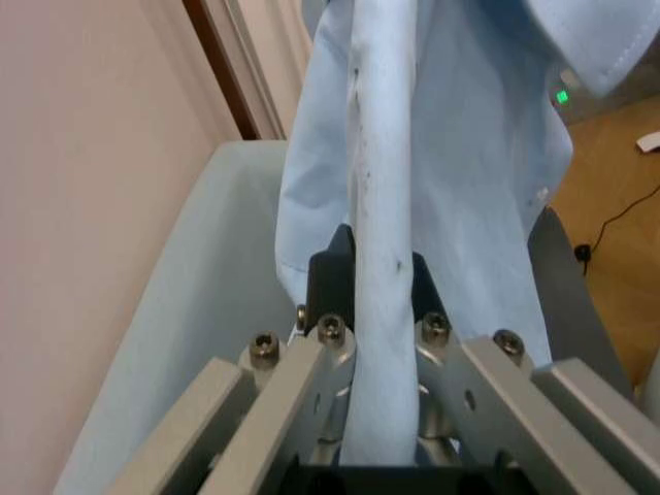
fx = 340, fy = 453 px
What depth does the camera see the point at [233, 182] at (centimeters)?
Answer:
72.5 centimeters
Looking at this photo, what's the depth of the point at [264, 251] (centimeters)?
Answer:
76.1 centimeters
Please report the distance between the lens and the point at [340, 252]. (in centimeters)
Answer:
12.7 centimeters
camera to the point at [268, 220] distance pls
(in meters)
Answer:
0.805 meters
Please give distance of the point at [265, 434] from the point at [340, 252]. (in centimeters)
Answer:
7.0 centimeters
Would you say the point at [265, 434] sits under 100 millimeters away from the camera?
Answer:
yes
